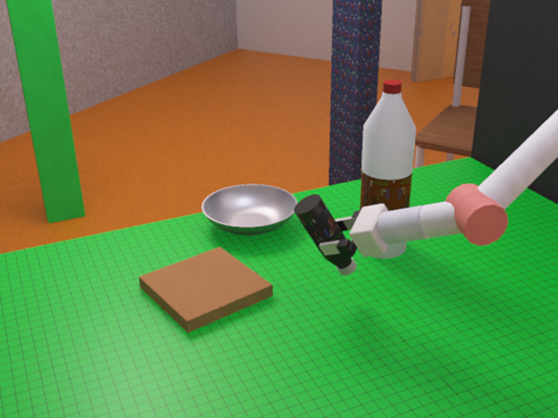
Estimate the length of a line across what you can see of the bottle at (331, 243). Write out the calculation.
Actual size: about 14.4 cm
Edges: (304, 199), (351, 273)
Size in pixels = sqrt((351 - 304)^2 + (273 - 199)^2) = 88 px
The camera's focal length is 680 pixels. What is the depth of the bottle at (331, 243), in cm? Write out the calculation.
Distance = focal length * actual size / size in pixels = 680 * 14.4 / 88 = 111.3 cm
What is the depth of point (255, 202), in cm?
140.1
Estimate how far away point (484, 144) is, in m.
1.602
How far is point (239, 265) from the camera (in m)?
1.167
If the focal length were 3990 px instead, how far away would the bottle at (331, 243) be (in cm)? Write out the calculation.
Distance = focal length * actual size / size in pixels = 3990 * 14.4 / 88 = 652.9 cm
